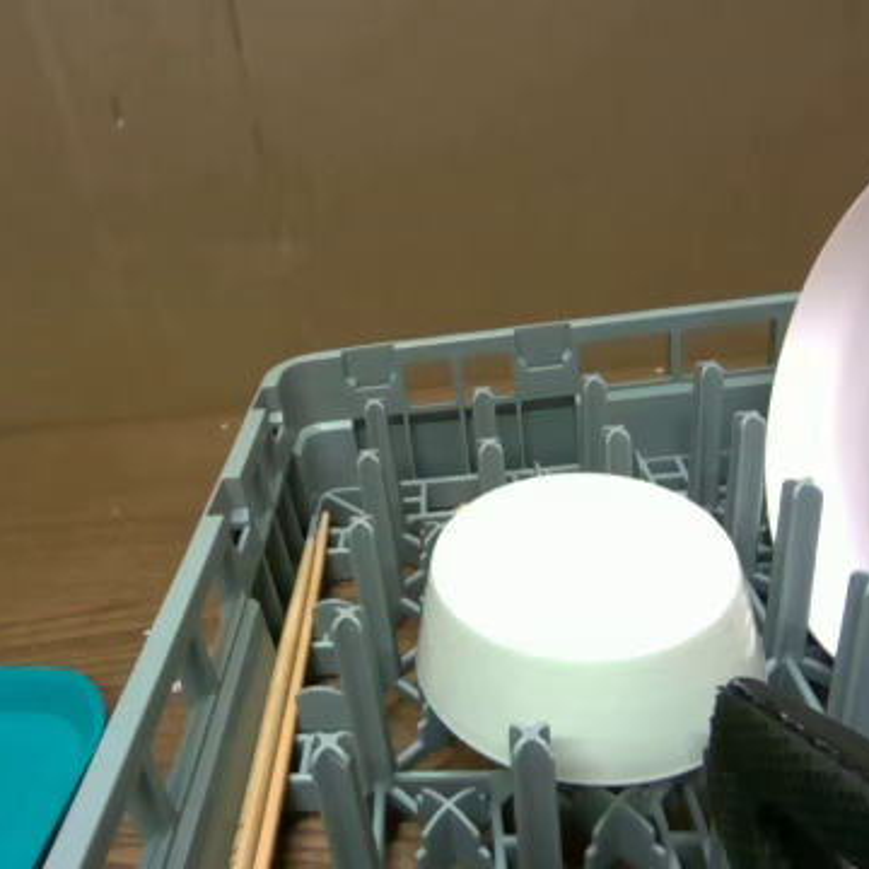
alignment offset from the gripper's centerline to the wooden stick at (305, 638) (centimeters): left 1.4, down 16.1
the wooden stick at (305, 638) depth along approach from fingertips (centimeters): 21.2
